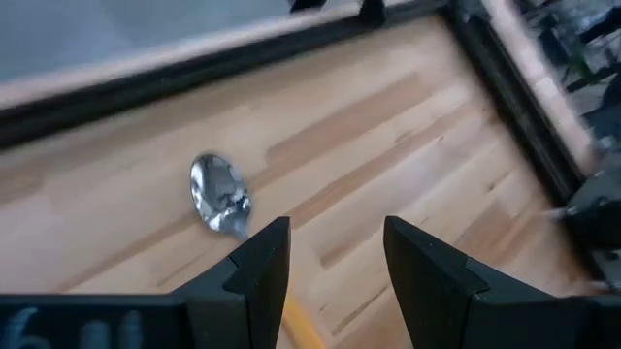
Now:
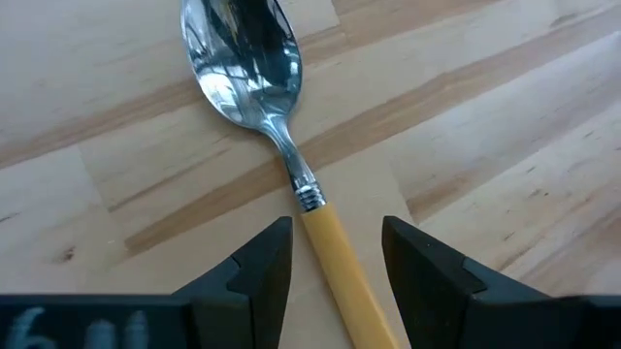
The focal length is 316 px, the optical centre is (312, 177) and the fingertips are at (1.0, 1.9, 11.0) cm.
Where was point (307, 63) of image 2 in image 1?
[253, 191]
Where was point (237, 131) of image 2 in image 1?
[219, 234]
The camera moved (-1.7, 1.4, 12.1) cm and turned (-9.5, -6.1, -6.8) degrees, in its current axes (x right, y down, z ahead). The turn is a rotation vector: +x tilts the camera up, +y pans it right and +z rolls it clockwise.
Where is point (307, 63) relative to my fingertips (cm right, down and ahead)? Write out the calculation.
In image 1: (253, 191)
Lens distortion: small
With the camera's turn undone = (253, 191) rotated by (9.5, 6.1, 6.8) degrees = (289, 134)
Parallax in y = 134 - 63 = 71 px
Pixels from centre = 134 - 177 = -43 px
Depth = (focal length · move down - pixels from centre · move ahead) / parallax = (316 · 1.4 - (-43) · 12.1) / 71 = (442.4 - (-520.3)) / 71 = 962.7 / 71 = 13.6 cm
Right of the camera = (x - centre x) · depth / focal length = (307 - 312) · 13.6 / 316 = -0.2 cm
Down from the camera = (y - centre y) · depth / focal length = (63 - 177) · 13.6 / 316 = -4.9 cm
From the fingertips = (right, down, depth) - fingertips = (-0.2, -4.9, 13.6) - (1.0, 1.9, 11.0) = (-1.2, -6.8, 2.6) cm
Is that point where the fingertips would close? no
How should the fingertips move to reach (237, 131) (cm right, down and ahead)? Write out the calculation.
In image 1: (219, 234)
Lens distortion: small
With the camera's turn undone = (219, 234) rotated by (9.5, 6.1, 6.8) degrees = (253, 171)
Parallax in y = 171 - 131 = 40 px
Pixels from centre = 171 - 177 = -6 px
Depth = (focal length · move down - pixels from centre · move ahead) / parallax = (316 · 1.4 - (-6) · 12.1) / 40 = (442.4 - (-72.6)) / 40 = 515 / 40 = 12.9 cm
Right of the camera = (x - centre x) · depth / focal length = (237 - 312) · 12.9 / 316 = -3.1 cm
Down from the camera = (y - centre y) · depth / focal length = (131 - 177) · 12.9 / 316 = -1.9 cm
From the fingertips = (right, down, depth) - fingertips = (-3.1, -1.9, 12.9) - (1.0, 1.9, 11.0) = (-4.1, -3.8, 1.9) cm
Is that point where the fingertips would close? no
